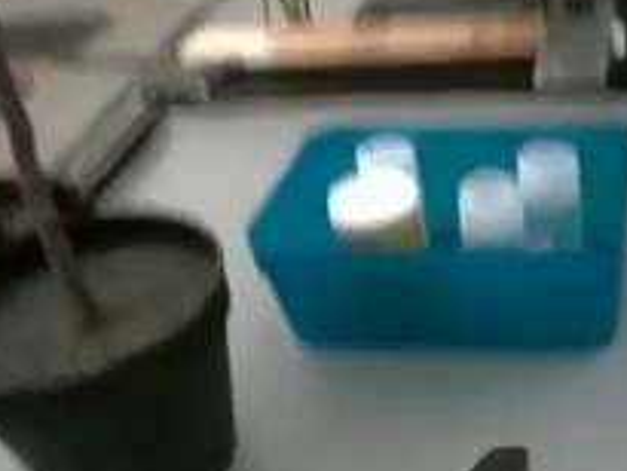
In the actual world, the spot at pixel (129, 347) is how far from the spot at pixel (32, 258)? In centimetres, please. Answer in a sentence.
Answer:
Between the spot at pixel (129, 347) and the spot at pixel (32, 258), the distance is 8.4 cm.
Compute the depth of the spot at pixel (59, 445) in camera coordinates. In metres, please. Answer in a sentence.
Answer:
Relative to the camera, the spot at pixel (59, 445) sits at a depth of 0.391 m.
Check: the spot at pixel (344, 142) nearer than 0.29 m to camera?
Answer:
No.
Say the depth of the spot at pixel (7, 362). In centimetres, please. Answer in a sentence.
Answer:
In this image, the depth of the spot at pixel (7, 362) is roughly 40.6 cm.
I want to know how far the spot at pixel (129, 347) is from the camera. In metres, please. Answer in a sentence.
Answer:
From the lens, the spot at pixel (129, 347) is about 0.399 m away.
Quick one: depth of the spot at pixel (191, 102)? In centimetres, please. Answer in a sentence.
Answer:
In camera coordinates, the spot at pixel (191, 102) has a depth of 78.7 cm.
